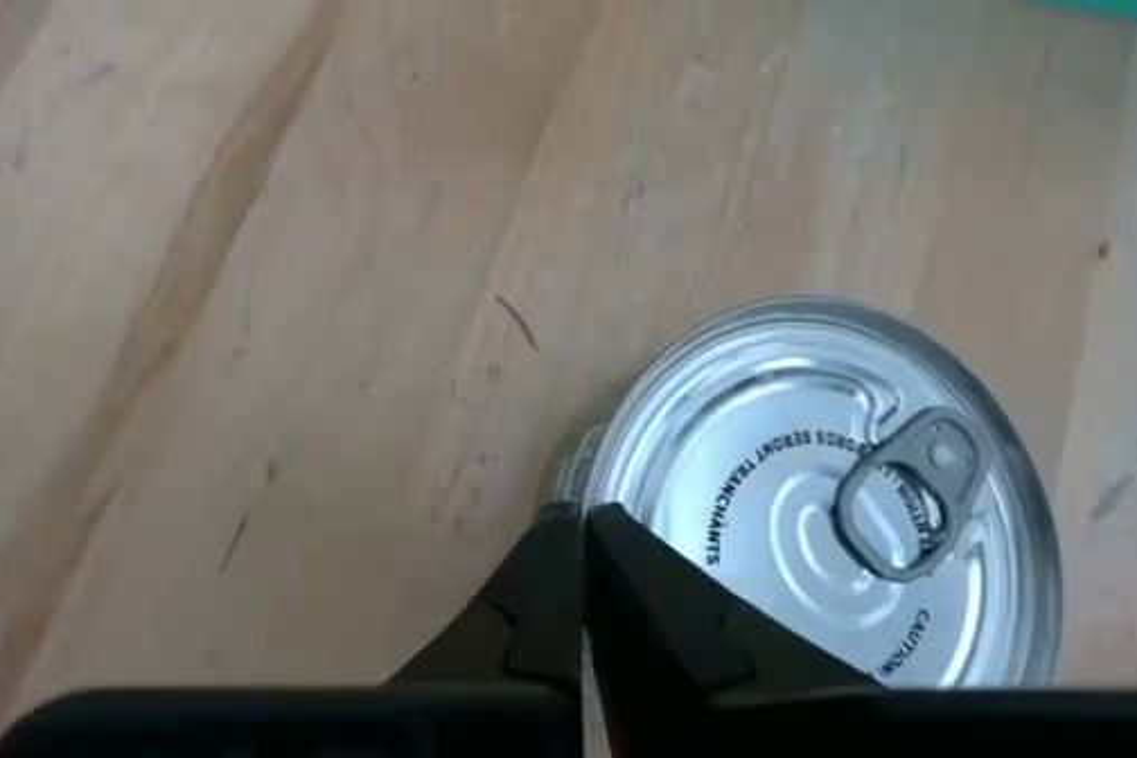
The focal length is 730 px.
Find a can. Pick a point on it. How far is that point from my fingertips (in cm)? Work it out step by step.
Where the fingertips would meet: at (578, 537), depth ≈ 10.9 cm
Can: at (806, 447), depth ≈ 11.4 cm
Forward = object depth - fingertip depth = 11.4 - 10.9 = 0.5 cm
Right of the fingertips ≈ 3.6 cm
Down from the fingertips ≈ -1.3 cm
Straight-line distance = sqrt(forward^2 + right^2 + down^2) = sqrt(0.5^2 + 3.6^2 + (-1.3)^2) = 3.9 cm
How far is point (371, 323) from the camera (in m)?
0.137
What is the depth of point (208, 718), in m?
0.035
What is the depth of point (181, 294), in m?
0.130
